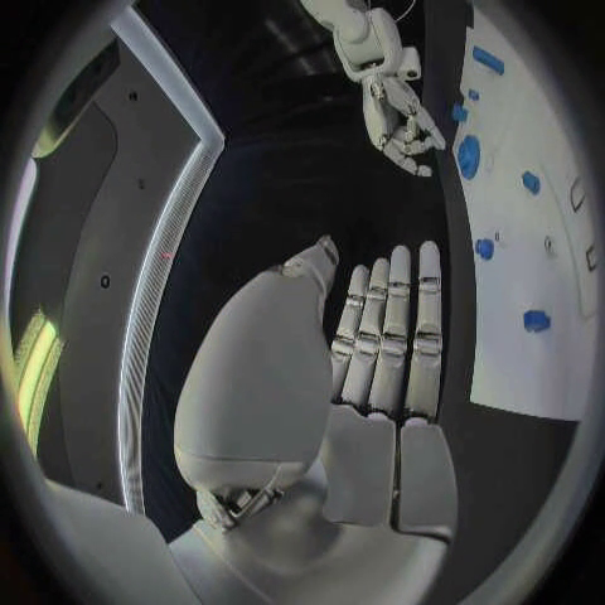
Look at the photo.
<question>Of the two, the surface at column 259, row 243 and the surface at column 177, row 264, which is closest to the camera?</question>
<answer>The surface at column 259, row 243.</answer>
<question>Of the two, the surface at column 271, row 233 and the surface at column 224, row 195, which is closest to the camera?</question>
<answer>The surface at column 271, row 233.</answer>
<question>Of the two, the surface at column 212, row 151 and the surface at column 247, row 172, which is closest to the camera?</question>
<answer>The surface at column 247, row 172.</answer>
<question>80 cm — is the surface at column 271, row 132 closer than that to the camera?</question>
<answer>No.</answer>
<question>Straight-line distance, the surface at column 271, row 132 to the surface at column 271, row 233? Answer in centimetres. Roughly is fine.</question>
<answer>86 cm.</answer>
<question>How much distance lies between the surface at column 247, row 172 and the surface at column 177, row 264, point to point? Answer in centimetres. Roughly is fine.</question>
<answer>74 cm.</answer>
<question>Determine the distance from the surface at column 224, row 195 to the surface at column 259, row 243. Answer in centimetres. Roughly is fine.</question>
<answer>55 cm.</answer>
